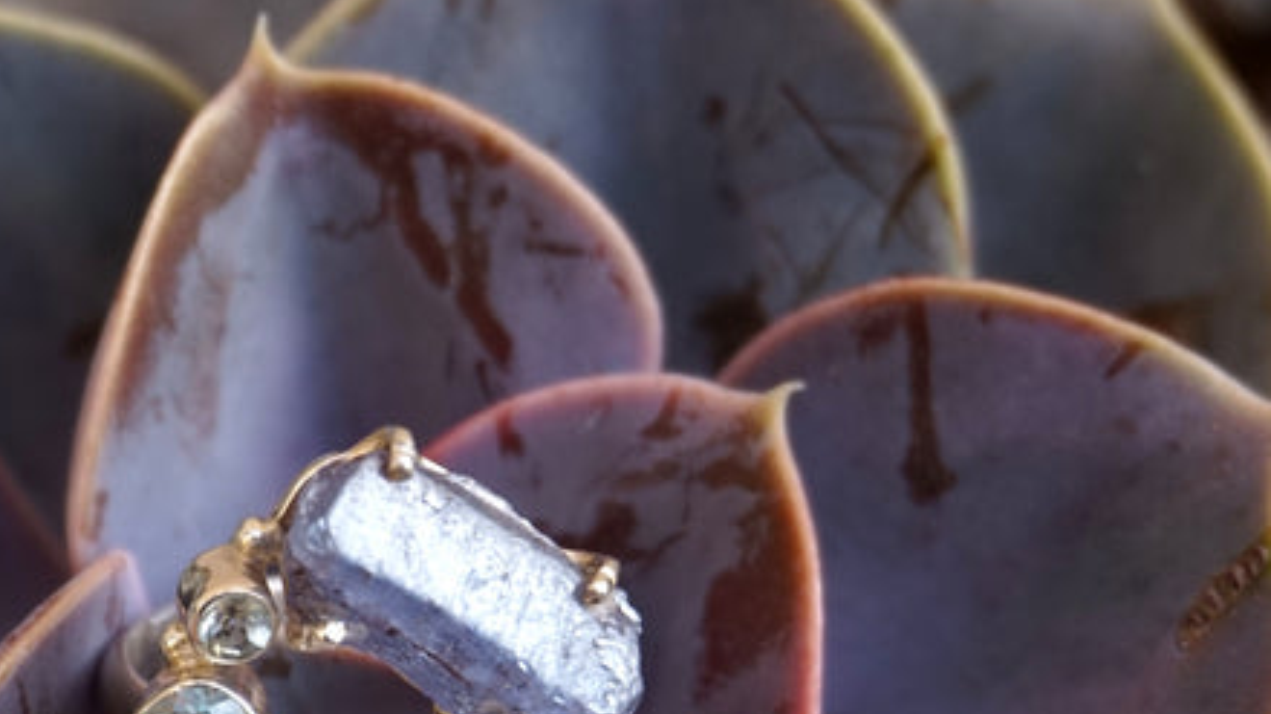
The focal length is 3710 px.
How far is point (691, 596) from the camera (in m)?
0.17
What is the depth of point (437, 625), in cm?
16.5
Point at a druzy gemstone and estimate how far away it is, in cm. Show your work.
Location: (460, 599)
Edges: (293, 501), (636, 703)
Size in the image = √((636 − 293)² + (703 − 501)²) = 398 px
True size ≈ 1.8 cm
Distance from the camera = focal length × true size / size in the image = 3710 × 1.8 / 398 = 16.8 cm
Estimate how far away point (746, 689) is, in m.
0.17
